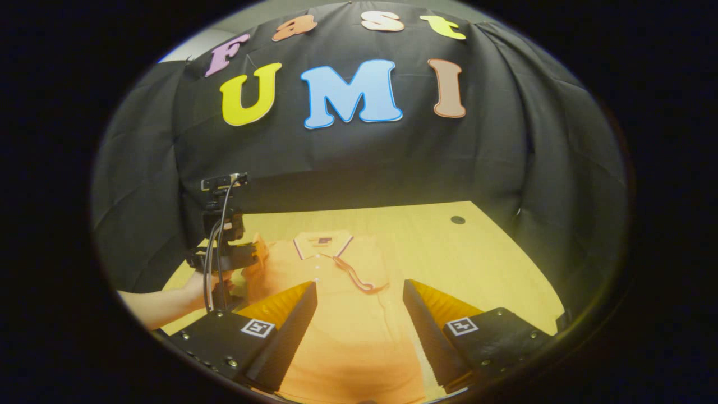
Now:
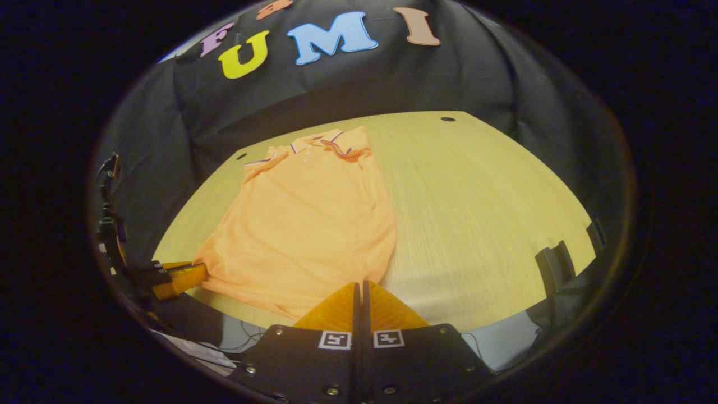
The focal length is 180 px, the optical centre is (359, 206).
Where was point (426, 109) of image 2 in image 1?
[434, 199]
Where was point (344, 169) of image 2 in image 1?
[363, 303]
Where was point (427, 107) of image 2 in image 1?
[436, 197]
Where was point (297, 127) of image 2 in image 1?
[297, 206]
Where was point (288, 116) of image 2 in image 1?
[289, 192]
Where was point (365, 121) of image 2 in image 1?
[374, 216]
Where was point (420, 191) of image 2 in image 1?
hidden
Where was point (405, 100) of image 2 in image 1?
[416, 190]
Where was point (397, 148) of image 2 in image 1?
[415, 277]
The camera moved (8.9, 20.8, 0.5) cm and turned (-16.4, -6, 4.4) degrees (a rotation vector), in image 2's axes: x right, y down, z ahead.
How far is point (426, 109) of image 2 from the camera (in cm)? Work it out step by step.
Match in image 1: (434, 199)
Lens distortion: too large to triangulate
Depth by eye ≈ 60.3 cm
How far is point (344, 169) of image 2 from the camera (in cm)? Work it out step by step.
Match in image 1: (363, 303)
Lens distortion: too large to triangulate
Depth by eye ≈ 35.0 cm
